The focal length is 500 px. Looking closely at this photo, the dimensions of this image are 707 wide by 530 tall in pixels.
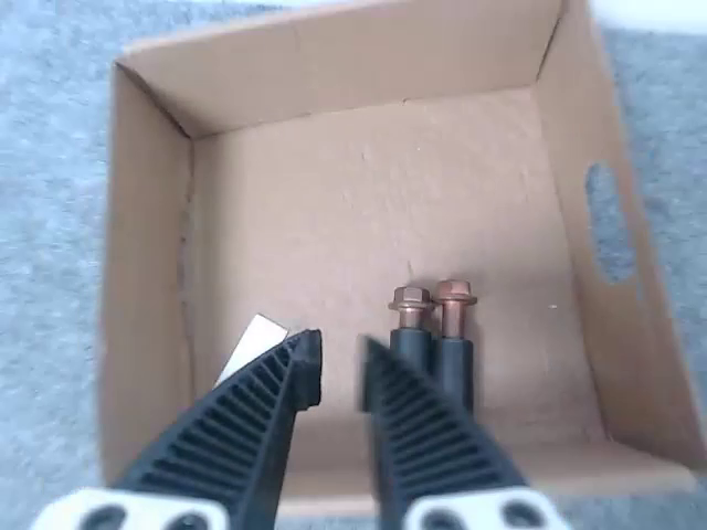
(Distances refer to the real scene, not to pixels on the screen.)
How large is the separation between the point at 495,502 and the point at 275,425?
42 mm

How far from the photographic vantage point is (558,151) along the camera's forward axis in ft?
0.762

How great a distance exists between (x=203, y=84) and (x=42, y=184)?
0.383ft

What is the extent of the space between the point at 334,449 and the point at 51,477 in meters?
0.135

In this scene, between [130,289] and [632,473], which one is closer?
[632,473]

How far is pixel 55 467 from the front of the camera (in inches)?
9.22

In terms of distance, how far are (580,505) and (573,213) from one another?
0.124 m

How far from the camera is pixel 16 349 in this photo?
25.1 cm

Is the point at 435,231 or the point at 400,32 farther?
the point at 435,231

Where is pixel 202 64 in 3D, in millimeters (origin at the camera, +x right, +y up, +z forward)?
(-70, 87, 217)

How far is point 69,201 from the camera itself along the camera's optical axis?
267 mm

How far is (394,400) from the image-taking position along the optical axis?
107 mm

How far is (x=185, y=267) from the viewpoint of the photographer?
244mm

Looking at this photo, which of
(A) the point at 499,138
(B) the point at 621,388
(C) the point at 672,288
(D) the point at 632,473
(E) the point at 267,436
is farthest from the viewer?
(A) the point at 499,138

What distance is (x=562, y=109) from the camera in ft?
0.725

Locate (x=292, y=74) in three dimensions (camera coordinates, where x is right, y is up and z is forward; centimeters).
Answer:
(-3.3, 8.8, 22.9)

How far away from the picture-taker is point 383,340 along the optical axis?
0.230 m

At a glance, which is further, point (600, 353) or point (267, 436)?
point (600, 353)

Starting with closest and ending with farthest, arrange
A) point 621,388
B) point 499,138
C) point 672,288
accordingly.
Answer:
point 621,388
point 672,288
point 499,138

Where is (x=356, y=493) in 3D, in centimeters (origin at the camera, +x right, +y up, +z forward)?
(-0.2, -7.4, 16.2)

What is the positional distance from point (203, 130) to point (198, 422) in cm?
20.2

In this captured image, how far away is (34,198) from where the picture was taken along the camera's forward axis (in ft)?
0.886

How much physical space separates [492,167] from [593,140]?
2.14 inches
